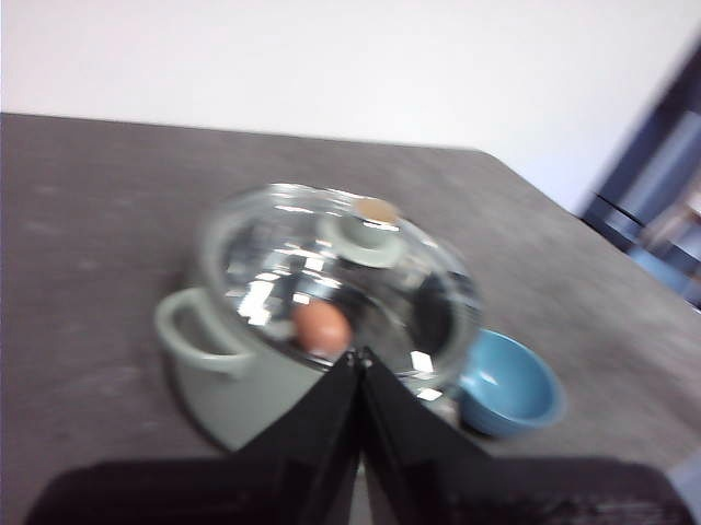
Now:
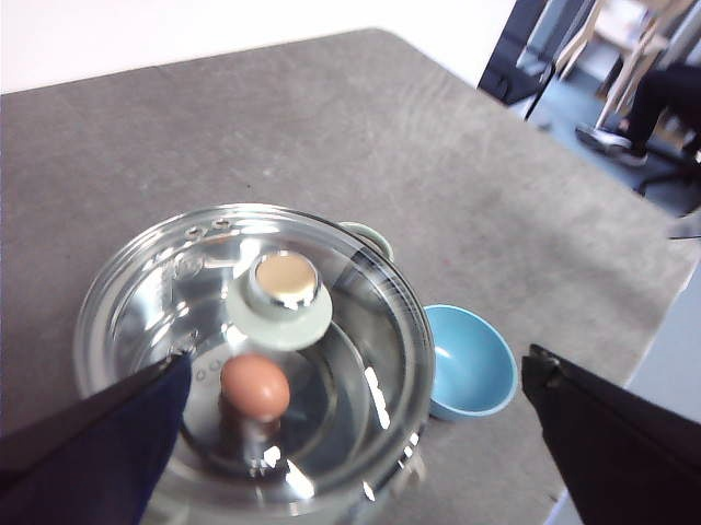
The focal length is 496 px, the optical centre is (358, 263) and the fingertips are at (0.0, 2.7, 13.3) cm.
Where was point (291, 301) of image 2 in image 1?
[376, 225]
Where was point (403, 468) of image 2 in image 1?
[438, 400]
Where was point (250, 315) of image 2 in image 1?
[341, 237]
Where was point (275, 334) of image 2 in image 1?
[355, 252]
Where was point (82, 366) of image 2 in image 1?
[203, 241]
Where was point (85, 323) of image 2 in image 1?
[213, 217]
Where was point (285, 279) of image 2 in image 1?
[374, 213]
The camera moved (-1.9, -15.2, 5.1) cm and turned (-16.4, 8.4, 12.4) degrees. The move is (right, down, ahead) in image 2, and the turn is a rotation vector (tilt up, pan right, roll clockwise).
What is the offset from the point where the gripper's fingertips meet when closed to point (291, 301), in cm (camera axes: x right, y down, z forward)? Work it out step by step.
Same point in image 1: (376, 225)
Lens distortion: small
With the camera's turn undone = (376, 225) rotated by (16.4, -8.4, -12.4) degrees = (276, 80)
Disparity in y = 80 − 301 = -221 px
Pixels from centre = 80 − 263 = -183 px
Depth = (focal length × move down − pixels from centre × move ahead) / disparity = (496 × (-15.2) − (-183) × 5.1) / (-221) = (-7539.2 − (-933.3)) / (-221) = -6605.9 / (-221) = 29.9 cm
Right of the camera = (x − centre x) × depth / focal length = (291 − 358) × 29.9 / 496 = -4.0 cm
Down from the camera = (y − centre y) × depth / focal length = (301 − 263) × 29.9 / 496 = 2.3 cm
From the fingertips = (right, down, depth) − fingertips = (-4.0, 2.3, 29.9) − (0.0, 2.7, 13.3) = (-4.0, -0.4, 16.6) cm
Between the fingers? no
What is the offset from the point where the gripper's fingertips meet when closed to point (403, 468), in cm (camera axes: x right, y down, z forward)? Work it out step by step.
Same point in image 1: (438, 400)
Lens distortion: small
With the camera's turn undone = (438, 400) rotated by (16.4, -8.4, -12.4) degrees = (374, 243)
Disparity in y = 243 − 468 = -225 px
Pixels from centre = 243 − 263 = -20 px
Depth = (focal length × move down − pixels from centre × move ahead) / disparity = (496 × (-15.2) − (-20) × 5.1) / (-225) = (-7539.2 − (-102)) / (-225) = -7437.2 / (-225) = 33.1 cm
Right of the camera = (x − centre x) × depth / focal length = (403 − 358) × 33.1 / 496 = 3.0 cm
Down from the camera = (y − centre y) × depth / focal length = (468 − 263) × 33.1 / 496 = 13.7 cm
From the fingertips = (right, down, depth) − fingertips = (3.0, 13.7, 33.1) − (0.0, 2.7, 13.3) = (3.0, 11.0, 19.8) cm
Between the fingers? no
